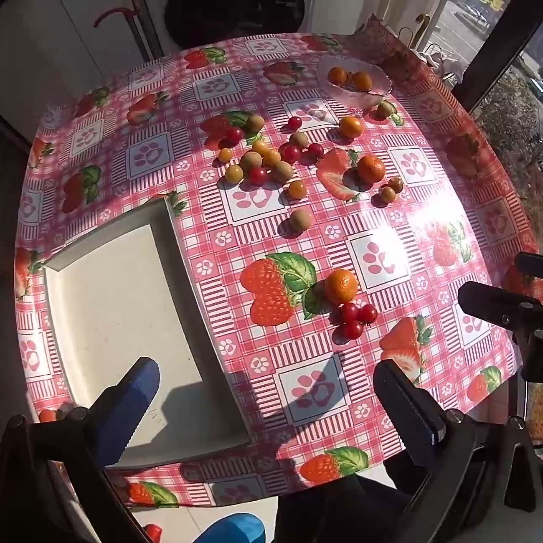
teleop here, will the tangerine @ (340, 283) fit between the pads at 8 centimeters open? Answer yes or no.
Yes
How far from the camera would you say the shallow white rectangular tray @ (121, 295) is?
28.9 centimeters
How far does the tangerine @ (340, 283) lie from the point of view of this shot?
26.0 centimeters
